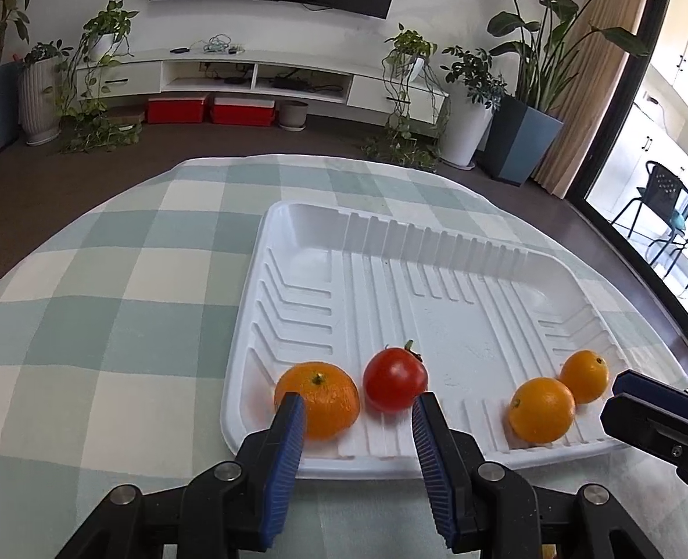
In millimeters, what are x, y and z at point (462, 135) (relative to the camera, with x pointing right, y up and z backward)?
(686, 870, -1938)

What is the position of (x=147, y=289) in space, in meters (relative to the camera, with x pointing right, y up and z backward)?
(-0.132, -0.004, -0.218)

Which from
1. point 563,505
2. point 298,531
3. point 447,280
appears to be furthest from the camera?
point 447,280

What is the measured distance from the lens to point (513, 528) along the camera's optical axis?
58mm

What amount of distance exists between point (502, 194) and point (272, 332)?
2.075 m

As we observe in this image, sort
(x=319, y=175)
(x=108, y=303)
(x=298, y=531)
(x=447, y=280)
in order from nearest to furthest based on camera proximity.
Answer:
1. (x=298, y=531)
2. (x=108, y=303)
3. (x=447, y=280)
4. (x=319, y=175)

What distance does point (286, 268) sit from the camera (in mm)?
263

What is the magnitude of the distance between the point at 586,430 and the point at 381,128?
220.6 cm

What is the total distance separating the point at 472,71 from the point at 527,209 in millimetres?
876

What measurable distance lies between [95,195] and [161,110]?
0.867 metres

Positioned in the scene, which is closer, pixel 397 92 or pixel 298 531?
pixel 298 531

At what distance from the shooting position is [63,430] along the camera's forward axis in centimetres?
12.9

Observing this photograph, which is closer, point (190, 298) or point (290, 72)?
point (190, 298)

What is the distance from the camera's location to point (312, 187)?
379mm

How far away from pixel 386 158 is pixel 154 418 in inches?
70.96

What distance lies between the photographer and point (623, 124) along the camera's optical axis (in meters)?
1.885

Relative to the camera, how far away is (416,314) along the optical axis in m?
0.257

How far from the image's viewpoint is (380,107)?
6.042 feet

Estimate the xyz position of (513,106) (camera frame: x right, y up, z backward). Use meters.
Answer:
(1.005, 1.075, -1.830)

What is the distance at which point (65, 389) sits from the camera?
0.147 m

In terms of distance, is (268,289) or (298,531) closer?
(298,531)

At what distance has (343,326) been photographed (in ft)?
0.762

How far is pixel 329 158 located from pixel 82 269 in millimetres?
331
